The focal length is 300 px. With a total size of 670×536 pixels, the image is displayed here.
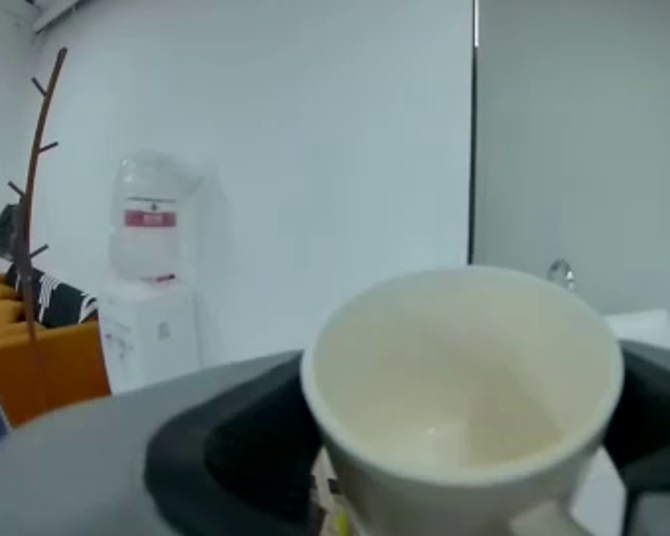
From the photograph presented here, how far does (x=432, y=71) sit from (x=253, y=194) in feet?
2.573

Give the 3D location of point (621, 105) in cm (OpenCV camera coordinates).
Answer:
(111.4, -63.0, 69.6)

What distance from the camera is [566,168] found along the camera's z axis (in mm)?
834

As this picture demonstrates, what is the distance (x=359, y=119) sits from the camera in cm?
95.0

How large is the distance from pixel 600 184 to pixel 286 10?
1.491 m

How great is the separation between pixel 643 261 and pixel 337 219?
3.954ft

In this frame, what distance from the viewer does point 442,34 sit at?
2.642 ft

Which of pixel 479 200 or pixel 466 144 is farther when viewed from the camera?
pixel 479 200

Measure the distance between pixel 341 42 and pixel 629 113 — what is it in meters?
1.227

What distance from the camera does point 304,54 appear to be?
1001 millimetres

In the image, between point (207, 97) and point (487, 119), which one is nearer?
point (487, 119)

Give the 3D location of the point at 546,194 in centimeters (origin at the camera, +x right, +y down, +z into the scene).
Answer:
(76.5, -25.3, 87.7)

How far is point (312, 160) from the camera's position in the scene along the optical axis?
1027 mm

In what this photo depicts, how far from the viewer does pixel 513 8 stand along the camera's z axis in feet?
2.624

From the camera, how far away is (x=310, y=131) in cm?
101.9

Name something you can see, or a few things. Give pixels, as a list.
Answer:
- mug [466, 428]

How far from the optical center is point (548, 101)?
818mm
